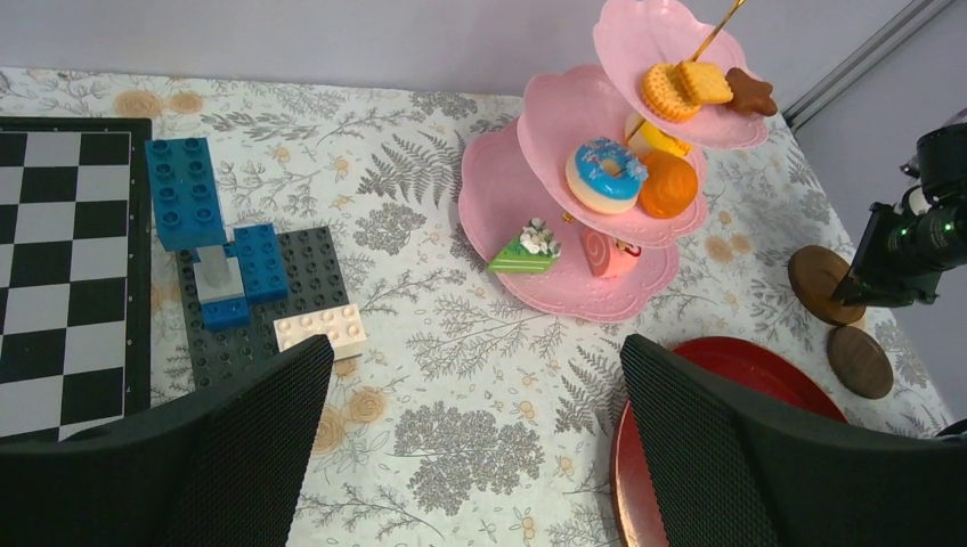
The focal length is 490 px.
If the blue donut and the dark baseplate were packed in a box in reverse order from how the photo shows them, which side would the dark baseplate be on, left or right? right
In image pixels, stepping by dx = x of the blue donut minus x of the dark baseplate moves you which way, right or left? right
Compared with the blue donut, does the dark baseplate have more room between it and the photo's top edge? yes
